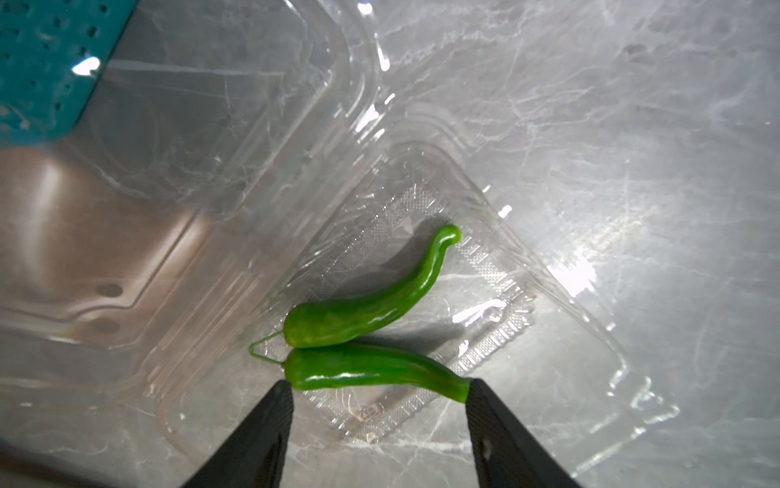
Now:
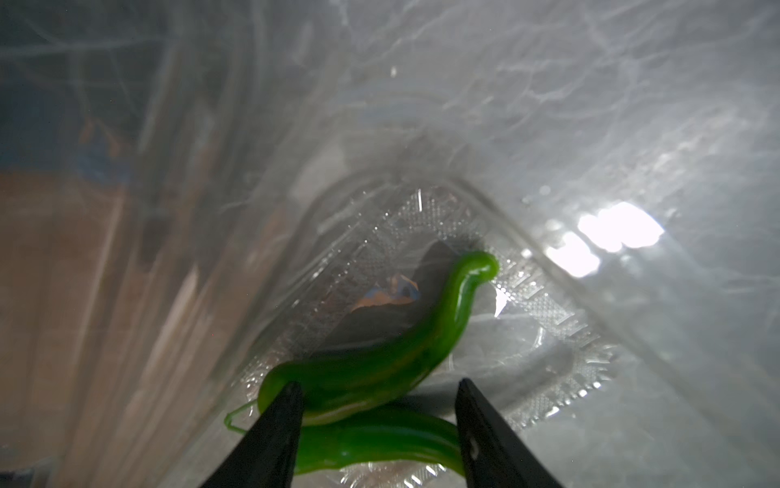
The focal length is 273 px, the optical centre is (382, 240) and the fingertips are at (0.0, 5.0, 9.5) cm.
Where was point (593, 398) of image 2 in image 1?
[520, 341]
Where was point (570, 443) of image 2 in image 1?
[507, 379]
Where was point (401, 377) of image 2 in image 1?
[392, 313]
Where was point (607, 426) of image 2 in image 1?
[531, 365]
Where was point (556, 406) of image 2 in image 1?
[497, 347]
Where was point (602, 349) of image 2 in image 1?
[525, 302]
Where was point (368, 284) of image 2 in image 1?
[374, 248]
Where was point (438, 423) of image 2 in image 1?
[415, 355]
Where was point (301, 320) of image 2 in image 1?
[322, 274]
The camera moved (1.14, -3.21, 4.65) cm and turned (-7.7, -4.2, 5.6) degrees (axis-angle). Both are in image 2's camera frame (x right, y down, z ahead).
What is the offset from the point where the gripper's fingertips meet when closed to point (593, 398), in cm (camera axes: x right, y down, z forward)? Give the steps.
Same point in image 1: (520, 341)
Lens distortion: small
Corrected for the turn = (520, 341) rotated by (7.7, 4.2, -5.6) degrees = (548, 290)
Disparity in y = 290 - 398 = -108 px
Pixels from centre = 290 - 240 = 50 px
Depth = (focal length * move down - pixels from centre * move ahead) / disparity = (273 * (-3.21) - 50 * 4.65) / (-108) = (-876.33 - 232.5) / (-108) = -1108.83 / (-108) = 10.3 cm
Right of the camera: about 8.0 cm
Down from the camera: about 5.6 cm
Offset = (right, down, depth) - fingertips = (8.0, 5.6, 10.3) - (0.0, 5.0, 9.5) = (8.0, 0.6, 0.8) cm
Would the fingertips close on that exact spot? no
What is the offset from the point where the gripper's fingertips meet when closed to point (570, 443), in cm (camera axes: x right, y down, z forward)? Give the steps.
Same point in image 1: (507, 379)
Lens distortion: small
Corrected for the turn = (507, 379) rotated by (7.7, 4.2, -5.6) degrees = (536, 327)
Disparity in y = 327 - 443 = -116 px
Pixels from centre = 327 - 240 = 87 px
Depth = (focal length * move down - pixels from centre * move ahead) / disparity = (273 * (-3.21) - 87 * 4.65) / (-116) = (-876.33 - 404.55) / (-116) = -1280.88 / (-116) = 11.0 cm
Right of the camera: about 7.6 cm
Down from the camera: about 7.7 cm
Offset = (right, down, depth) - fingertips = (7.6, 7.7, 11.0) - (0.0, 5.0, 9.5) = (7.6, 2.7, 1.5) cm
Would the fingertips close on that exact spot? no
